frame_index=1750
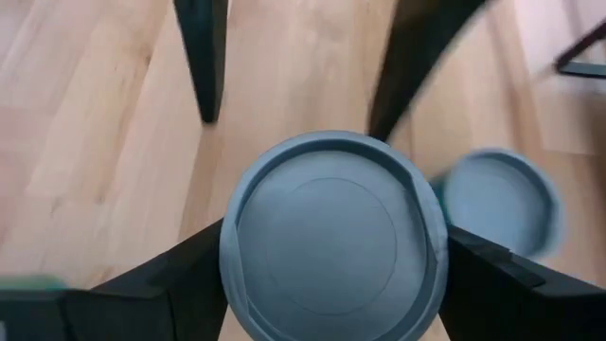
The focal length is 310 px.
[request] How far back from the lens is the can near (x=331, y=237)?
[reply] Estimated at 9.0 centimeters.
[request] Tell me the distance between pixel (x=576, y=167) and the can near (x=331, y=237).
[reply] Straight line: 21.7 centimeters.
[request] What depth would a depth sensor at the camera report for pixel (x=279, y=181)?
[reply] It's roughly 9.4 centimeters from the lens.
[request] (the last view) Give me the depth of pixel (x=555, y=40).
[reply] 24.7 centimeters, roughly.
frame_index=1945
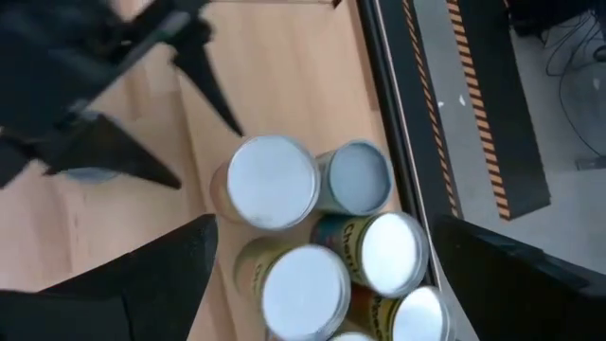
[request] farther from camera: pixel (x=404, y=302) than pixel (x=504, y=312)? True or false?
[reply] true
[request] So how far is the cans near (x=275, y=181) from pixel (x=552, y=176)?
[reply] Around 255.6 centimeters, point to point.
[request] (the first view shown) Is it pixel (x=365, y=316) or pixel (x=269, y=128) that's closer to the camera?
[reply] Looks like pixel (x=365, y=316).
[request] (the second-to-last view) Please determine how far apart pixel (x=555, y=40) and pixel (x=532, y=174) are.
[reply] I get 15.3 centimeters.
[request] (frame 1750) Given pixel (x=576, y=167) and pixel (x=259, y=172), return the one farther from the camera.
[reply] Probably pixel (x=576, y=167).
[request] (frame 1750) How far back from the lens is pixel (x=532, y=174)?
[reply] Maybe 17.0 centimeters.
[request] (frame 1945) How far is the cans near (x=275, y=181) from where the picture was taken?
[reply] Around 22.5 centimeters.
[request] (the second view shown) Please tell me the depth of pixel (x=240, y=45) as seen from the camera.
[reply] Estimated at 32.2 centimeters.
